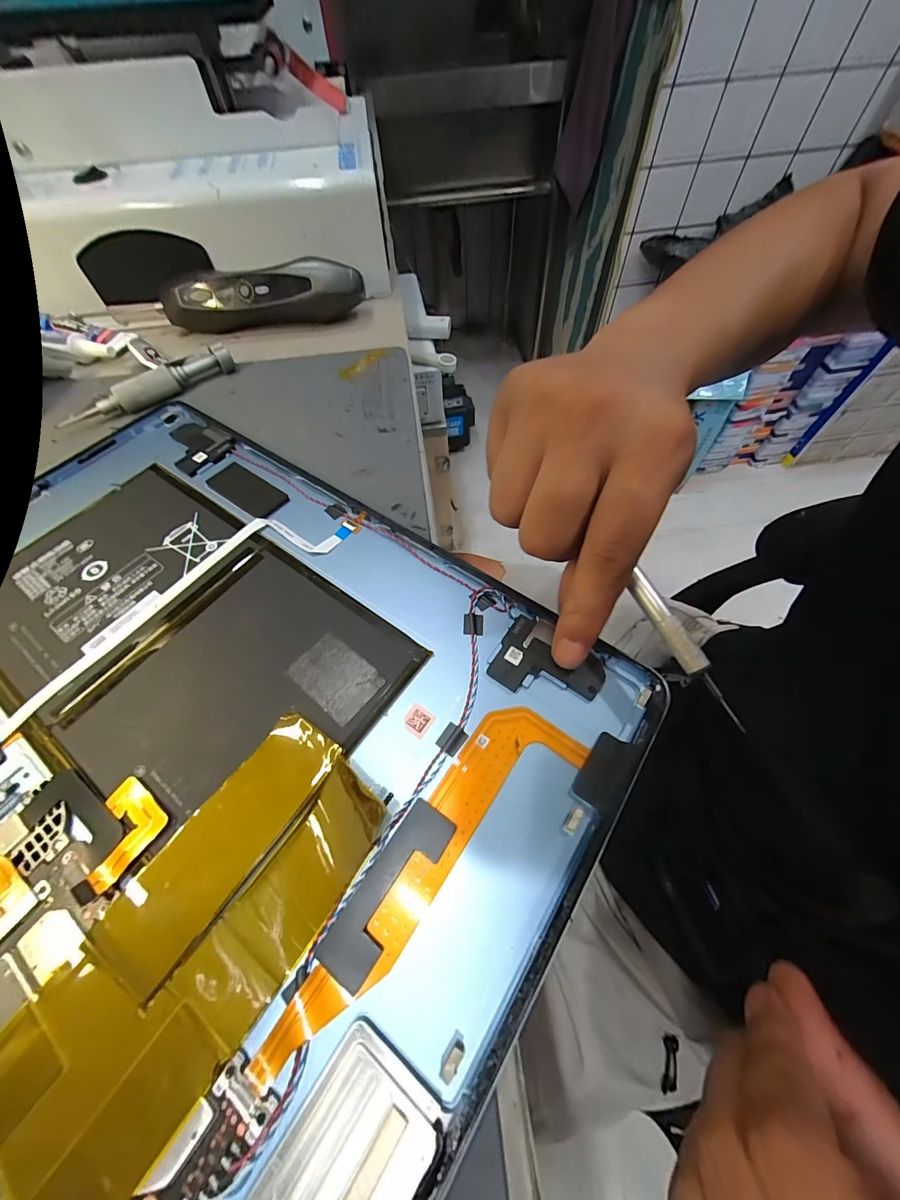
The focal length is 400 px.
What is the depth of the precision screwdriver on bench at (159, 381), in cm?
24.9
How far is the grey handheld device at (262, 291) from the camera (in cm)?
28.8
